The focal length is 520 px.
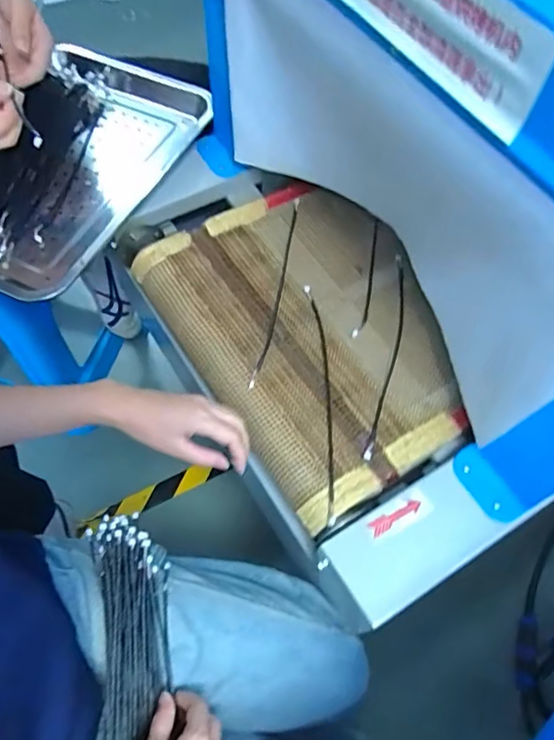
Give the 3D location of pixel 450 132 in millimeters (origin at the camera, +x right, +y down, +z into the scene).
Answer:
(124, -165, 387)

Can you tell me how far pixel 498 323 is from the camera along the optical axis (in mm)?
471

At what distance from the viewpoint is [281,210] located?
2.293 ft

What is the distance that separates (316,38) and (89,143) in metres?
0.386

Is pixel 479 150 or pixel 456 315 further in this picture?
pixel 456 315

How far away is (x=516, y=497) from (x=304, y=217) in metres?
0.429

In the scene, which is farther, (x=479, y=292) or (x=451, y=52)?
(x=479, y=292)

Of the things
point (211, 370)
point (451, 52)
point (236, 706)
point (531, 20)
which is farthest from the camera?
point (211, 370)

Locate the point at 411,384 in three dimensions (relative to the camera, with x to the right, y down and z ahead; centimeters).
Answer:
(15.0, 2.0, 57.6)

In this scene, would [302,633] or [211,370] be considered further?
[211,370]

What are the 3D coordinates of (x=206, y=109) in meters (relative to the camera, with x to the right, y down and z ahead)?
(-0.093, -0.344, 0.741)

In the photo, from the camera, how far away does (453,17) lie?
1.134 ft

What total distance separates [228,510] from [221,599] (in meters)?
0.569

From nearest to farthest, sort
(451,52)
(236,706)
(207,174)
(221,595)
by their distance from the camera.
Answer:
(451,52) < (236,706) < (221,595) < (207,174)

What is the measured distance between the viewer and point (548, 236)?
358mm

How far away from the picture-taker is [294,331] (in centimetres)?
59.8

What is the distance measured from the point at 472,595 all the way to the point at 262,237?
2.755 feet

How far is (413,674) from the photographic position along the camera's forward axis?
3.196 ft

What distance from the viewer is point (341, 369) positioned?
1.882 feet

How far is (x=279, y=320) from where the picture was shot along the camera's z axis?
1.991 feet

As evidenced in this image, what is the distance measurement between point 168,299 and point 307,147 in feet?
0.768

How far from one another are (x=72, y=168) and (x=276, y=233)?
0.281 m

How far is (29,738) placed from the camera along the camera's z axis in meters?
0.325
